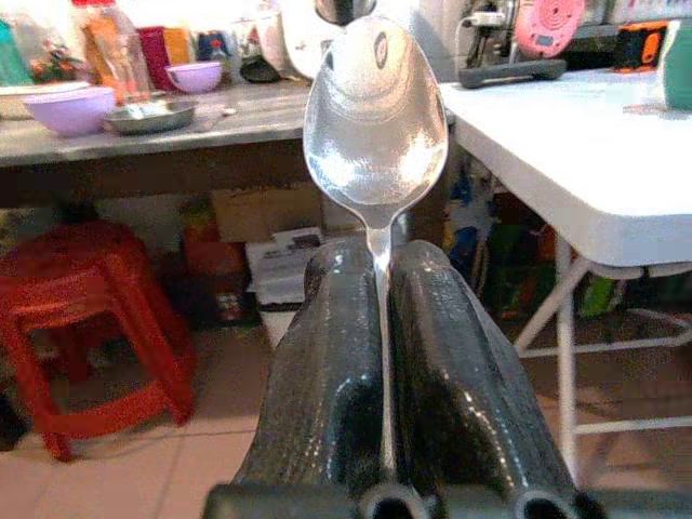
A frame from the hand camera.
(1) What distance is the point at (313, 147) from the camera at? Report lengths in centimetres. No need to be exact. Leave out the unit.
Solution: 12
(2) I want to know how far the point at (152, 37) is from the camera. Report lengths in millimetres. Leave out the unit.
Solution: 1147
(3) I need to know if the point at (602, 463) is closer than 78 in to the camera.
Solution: yes
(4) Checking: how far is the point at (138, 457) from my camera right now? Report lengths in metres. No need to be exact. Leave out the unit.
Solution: 1.01
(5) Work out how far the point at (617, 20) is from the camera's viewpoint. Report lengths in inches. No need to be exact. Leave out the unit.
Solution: 36
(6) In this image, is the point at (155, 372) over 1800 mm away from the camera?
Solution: no
